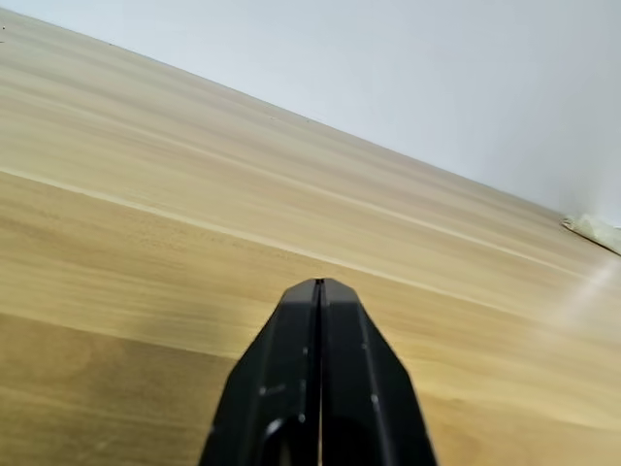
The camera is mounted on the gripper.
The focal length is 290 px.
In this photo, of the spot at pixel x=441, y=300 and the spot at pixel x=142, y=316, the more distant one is the spot at pixel x=441, y=300.
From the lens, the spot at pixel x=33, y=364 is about 94 mm away.
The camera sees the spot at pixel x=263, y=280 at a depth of 160 mm.
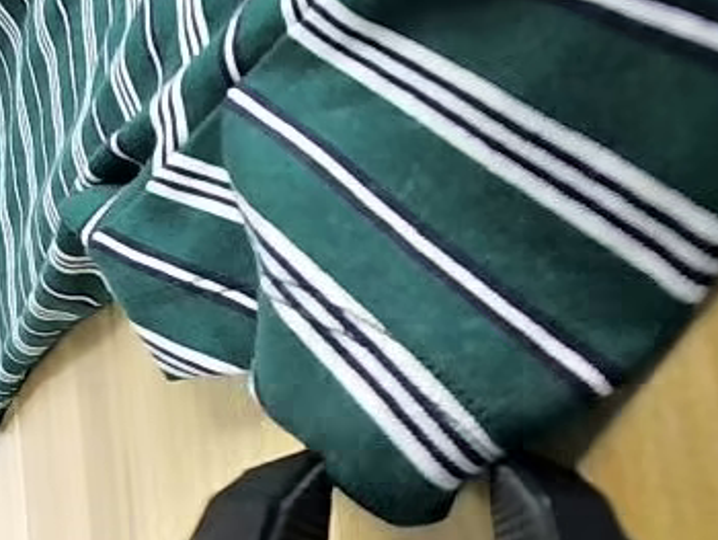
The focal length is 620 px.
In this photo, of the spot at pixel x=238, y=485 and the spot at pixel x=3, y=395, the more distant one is the spot at pixel x=3, y=395.
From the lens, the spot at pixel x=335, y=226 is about 98 mm away.
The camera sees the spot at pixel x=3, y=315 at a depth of 283 mm.
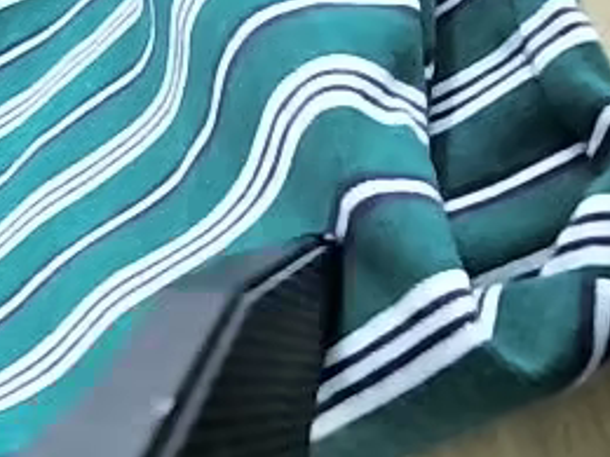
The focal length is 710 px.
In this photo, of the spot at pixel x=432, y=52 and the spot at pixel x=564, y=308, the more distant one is the spot at pixel x=432, y=52.
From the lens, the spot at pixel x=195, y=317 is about 76 mm away.
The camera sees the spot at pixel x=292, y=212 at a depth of 107 mm.
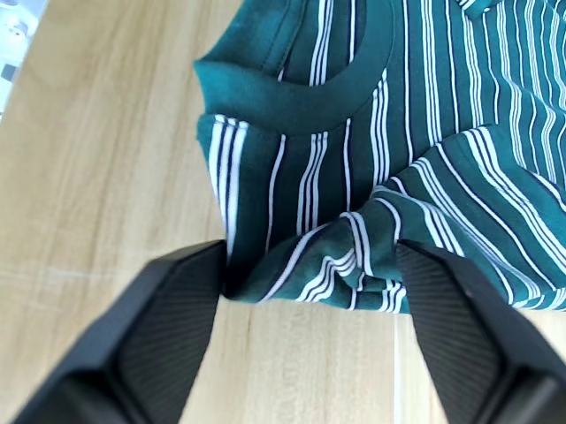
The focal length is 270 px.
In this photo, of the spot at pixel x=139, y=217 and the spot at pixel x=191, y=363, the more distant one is the spot at pixel x=139, y=217.
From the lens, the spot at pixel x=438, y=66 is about 185 mm away.
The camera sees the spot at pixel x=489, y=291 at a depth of 65 mm.
